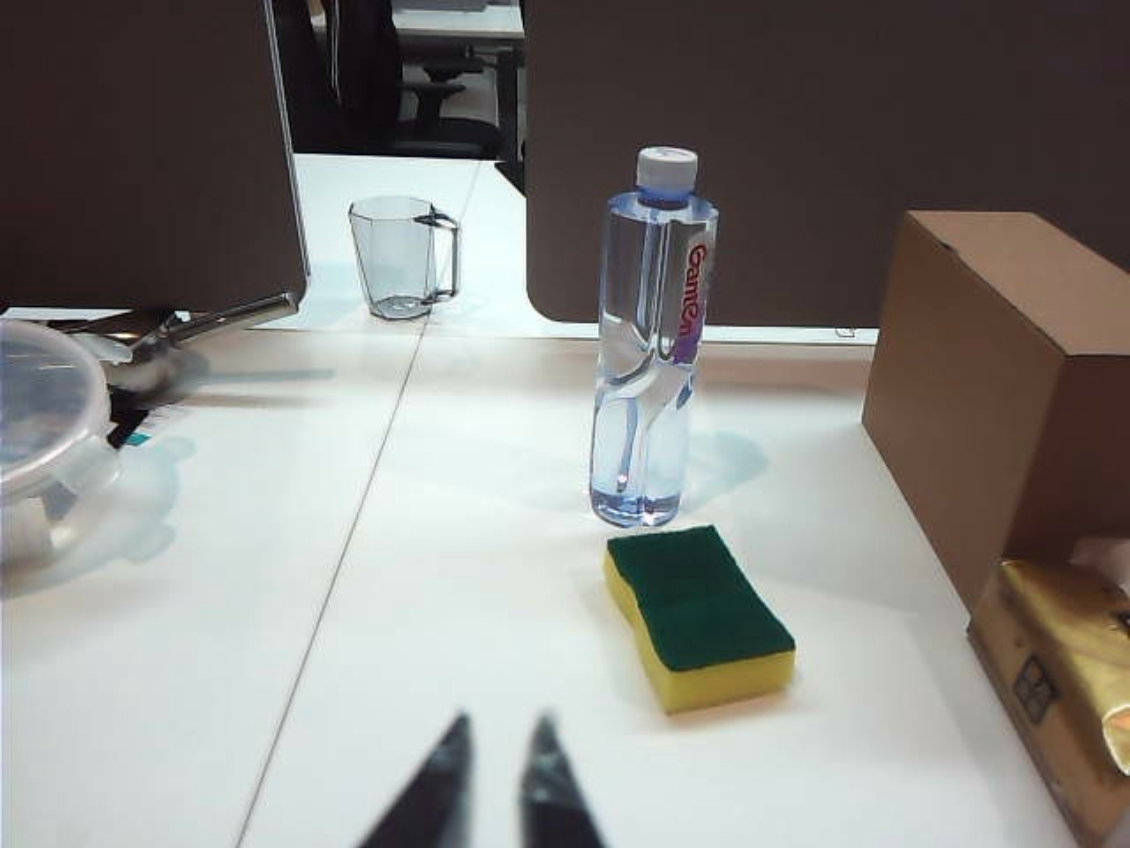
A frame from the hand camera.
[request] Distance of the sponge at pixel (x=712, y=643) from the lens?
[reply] 0.402 metres
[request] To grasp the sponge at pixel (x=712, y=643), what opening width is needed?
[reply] 0.071 metres
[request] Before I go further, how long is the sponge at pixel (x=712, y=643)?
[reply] 0.104 metres
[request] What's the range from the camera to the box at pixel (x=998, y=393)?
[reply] 0.434 metres
